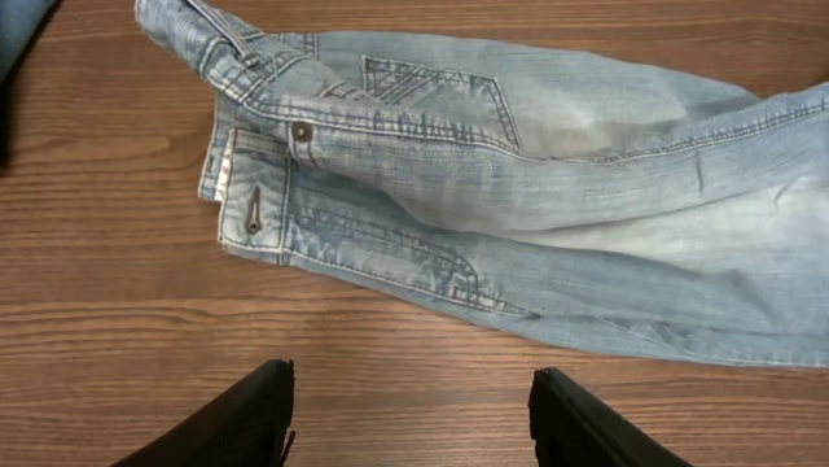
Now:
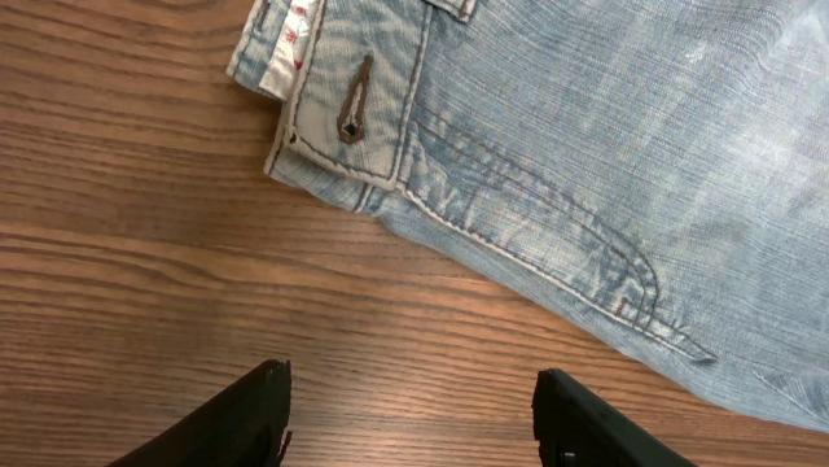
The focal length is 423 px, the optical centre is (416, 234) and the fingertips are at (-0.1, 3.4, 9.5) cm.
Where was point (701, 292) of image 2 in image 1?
[503, 270]
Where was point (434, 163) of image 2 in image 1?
[308, 232]
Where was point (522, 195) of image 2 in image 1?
[366, 237]
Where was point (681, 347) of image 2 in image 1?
[506, 310]
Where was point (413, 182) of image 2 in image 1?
[296, 245]
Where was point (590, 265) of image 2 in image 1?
[423, 270]
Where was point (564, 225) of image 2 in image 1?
[397, 249]
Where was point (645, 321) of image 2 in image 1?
[474, 298]
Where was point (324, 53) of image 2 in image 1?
[232, 193]
